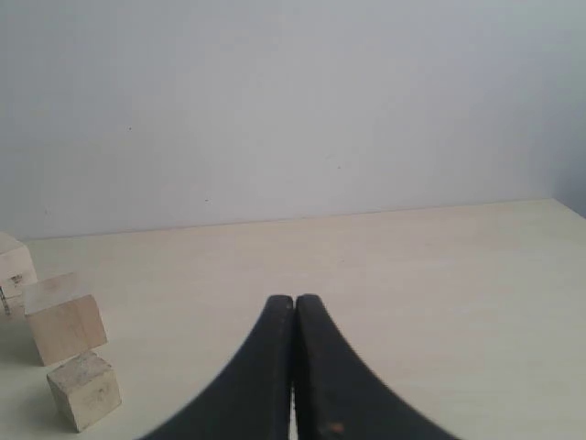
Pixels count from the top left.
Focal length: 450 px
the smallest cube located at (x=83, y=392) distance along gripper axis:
18 centimetres.
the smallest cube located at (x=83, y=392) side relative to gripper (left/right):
Left.
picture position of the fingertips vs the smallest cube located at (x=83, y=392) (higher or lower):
Higher.
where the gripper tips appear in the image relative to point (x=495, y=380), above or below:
Above.
